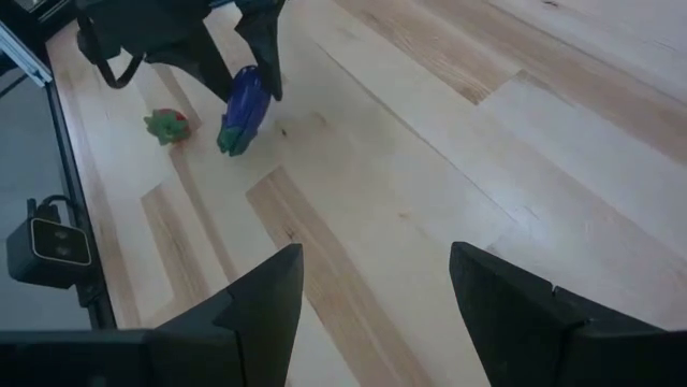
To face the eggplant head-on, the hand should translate 9.4cm left and 2.2cm up.
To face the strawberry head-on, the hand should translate 17.4cm left and 0.4cm up.
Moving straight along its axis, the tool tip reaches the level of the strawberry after 22.4cm.
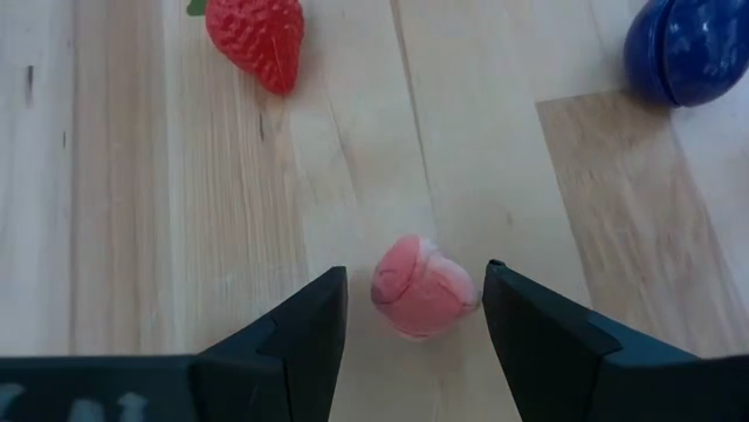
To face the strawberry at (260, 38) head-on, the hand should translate 4.7cm left and 6.7cm up.
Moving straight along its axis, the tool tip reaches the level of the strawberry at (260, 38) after 3.3cm.
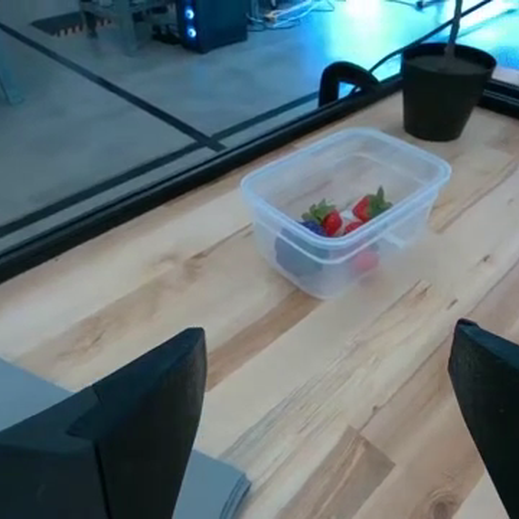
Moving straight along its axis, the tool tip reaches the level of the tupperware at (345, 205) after 41.0cm.
